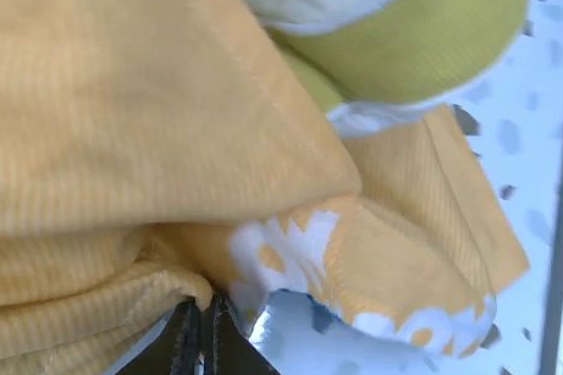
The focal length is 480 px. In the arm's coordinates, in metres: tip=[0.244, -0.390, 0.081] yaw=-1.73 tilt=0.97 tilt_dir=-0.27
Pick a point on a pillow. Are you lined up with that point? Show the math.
Pillow: at (412, 37)
Spot straight below the gripper: (190, 295)
Offset right in the picture ≈ 0.043 m
Offset up in the picture ≈ 0.066 m
Picture right, in the arm's axes = (cos(yaw), sin(yaw)) = (cos(-1.73), sin(-1.73)) = (-0.159, -0.987)
Picture up, in the arm's axes = (-sin(yaw), cos(yaw)) = (0.987, -0.159)
Move = offset right × picture right + offset up × picture up = 0.043 × (-0.159, -0.987) + 0.066 × (0.987, -0.159) = (0.058, -0.053) m
Goal = tip + move = (0.244, -0.390) + (0.058, -0.053) = (0.302, -0.443) m
Distance to move = √(0.058² + (-0.053)²) = 0.079 m
Lined up (within 0.02 m)? 0.079 ≥ 0.02, so no
